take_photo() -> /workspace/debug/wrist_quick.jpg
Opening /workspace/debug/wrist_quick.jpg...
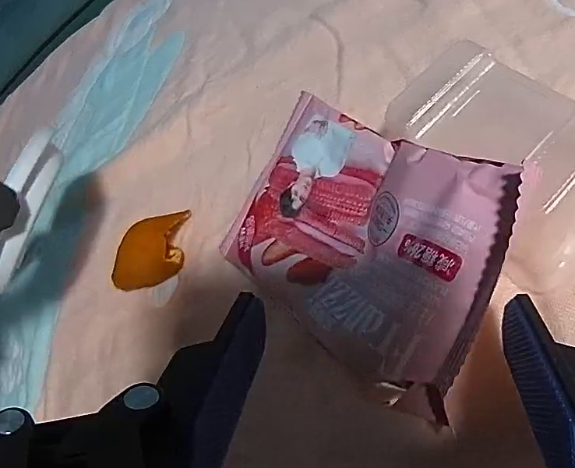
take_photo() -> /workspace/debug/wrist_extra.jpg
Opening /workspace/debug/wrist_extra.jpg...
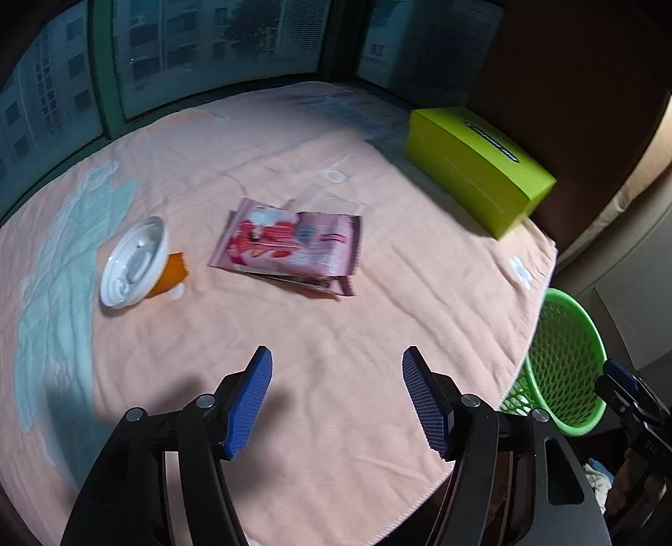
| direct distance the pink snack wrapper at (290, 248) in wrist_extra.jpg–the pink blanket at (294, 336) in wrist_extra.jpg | 7 centimetres |
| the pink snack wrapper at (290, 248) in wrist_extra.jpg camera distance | 22 centimetres |
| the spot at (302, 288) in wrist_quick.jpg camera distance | 15 centimetres |
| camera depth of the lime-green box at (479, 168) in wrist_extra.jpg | 27 centimetres |
